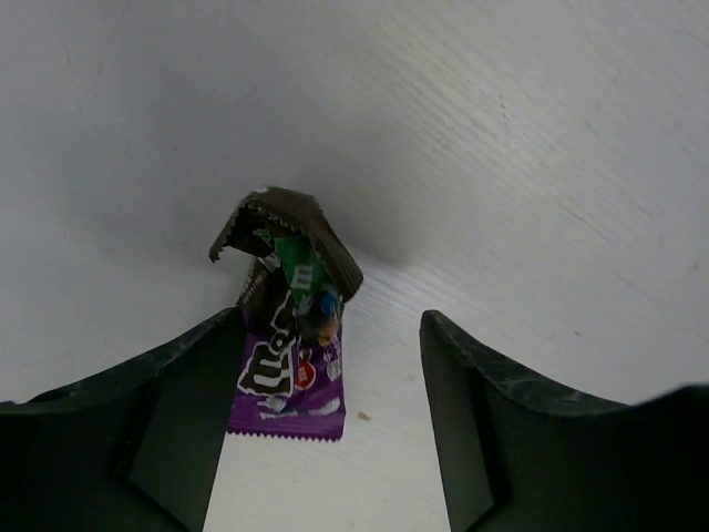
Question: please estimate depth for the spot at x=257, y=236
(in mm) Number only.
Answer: 136

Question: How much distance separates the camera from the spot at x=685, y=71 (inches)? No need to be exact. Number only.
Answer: 6

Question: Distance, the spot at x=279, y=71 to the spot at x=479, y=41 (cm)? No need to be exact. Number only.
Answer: 6

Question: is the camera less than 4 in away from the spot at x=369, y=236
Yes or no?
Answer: No

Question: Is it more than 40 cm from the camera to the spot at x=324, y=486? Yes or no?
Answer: No

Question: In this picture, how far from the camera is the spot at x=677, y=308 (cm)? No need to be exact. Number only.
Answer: 18

